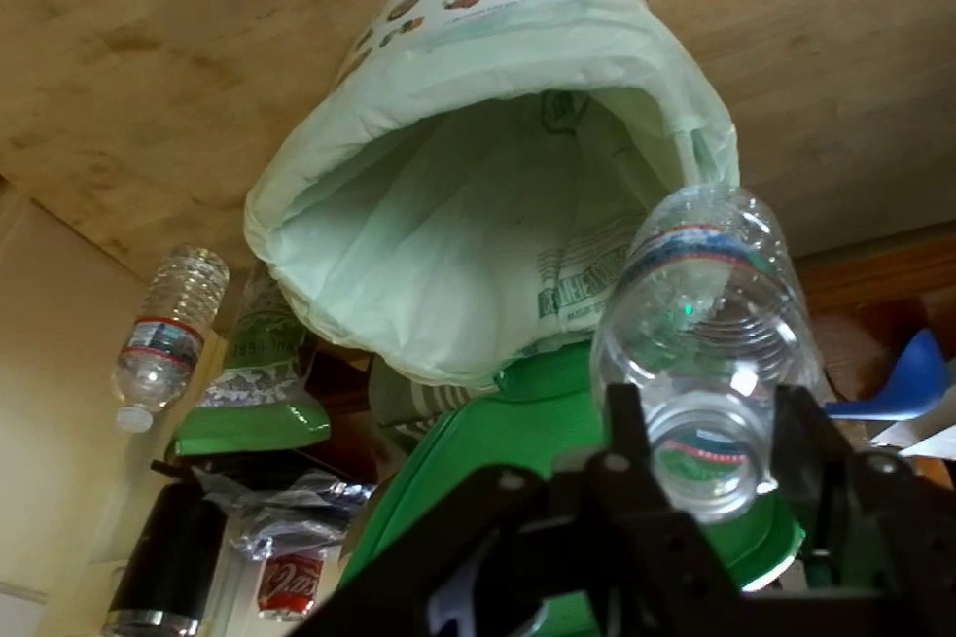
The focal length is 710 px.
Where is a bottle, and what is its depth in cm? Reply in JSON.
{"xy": [160, 353], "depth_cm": 65.3}
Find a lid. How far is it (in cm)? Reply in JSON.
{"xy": [518, 426], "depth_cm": 47.8}
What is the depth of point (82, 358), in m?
1.902
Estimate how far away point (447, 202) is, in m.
0.530
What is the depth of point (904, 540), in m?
0.097
